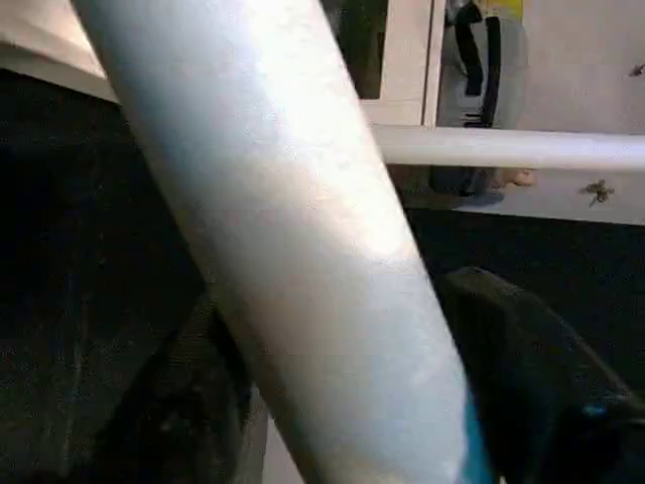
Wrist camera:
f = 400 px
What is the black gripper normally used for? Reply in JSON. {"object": "gripper", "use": "grasping and holding things"}
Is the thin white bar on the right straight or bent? Straight
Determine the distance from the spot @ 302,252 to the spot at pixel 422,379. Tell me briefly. I get 3.1 cm.
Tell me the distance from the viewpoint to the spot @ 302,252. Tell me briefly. 6.4 cm.
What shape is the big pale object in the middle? It is a long, rounded cylinder.
